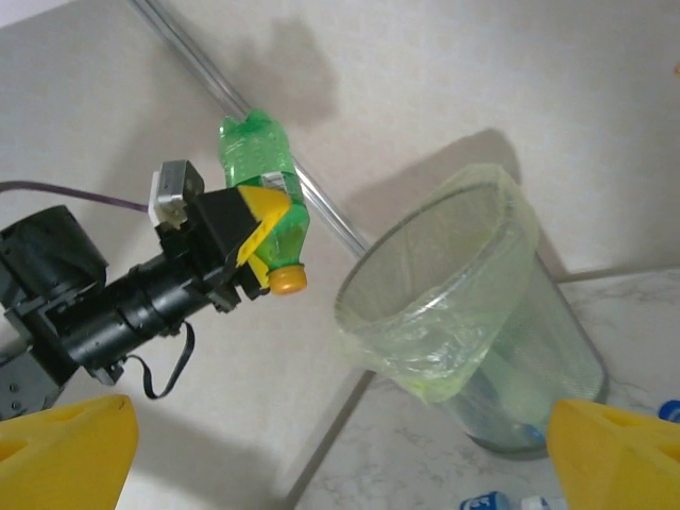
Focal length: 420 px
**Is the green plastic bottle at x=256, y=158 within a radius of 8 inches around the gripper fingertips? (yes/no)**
No

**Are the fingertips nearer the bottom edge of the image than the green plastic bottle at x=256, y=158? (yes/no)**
Yes

